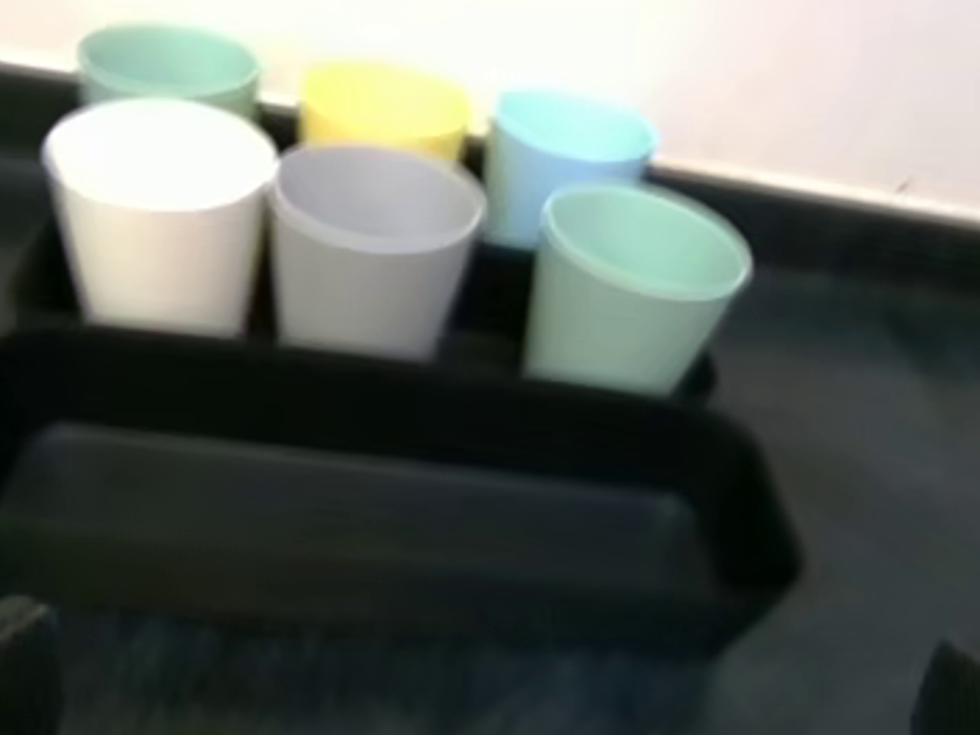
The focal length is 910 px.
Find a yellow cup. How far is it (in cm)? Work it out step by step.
Location: (385, 104)
Opposite edges: (301, 98), (470, 117)
Span in pixels = sqrt((470 - 301)^2 + (117 - 98)^2) = 170 px
Actual span ≈ 7.4 cm
Depth = focal length * actual span / span in pixels = 910 * 7.4 / 170 = 39.6 cm
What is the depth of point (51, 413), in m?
0.316
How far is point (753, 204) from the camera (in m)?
0.476
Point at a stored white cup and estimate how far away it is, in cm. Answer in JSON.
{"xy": [162, 165], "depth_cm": 33.9}
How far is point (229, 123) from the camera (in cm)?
33.6
